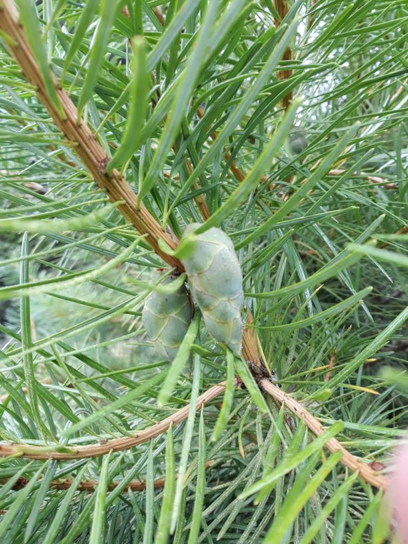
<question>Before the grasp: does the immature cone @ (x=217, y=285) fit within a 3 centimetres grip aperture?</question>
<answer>yes</answer>
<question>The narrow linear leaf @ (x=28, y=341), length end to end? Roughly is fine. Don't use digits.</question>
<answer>six centimetres</answer>
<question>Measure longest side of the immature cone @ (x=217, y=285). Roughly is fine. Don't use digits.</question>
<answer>four centimetres</answer>
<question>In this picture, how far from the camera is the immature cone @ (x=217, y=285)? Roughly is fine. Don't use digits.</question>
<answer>seventeen centimetres</answer>
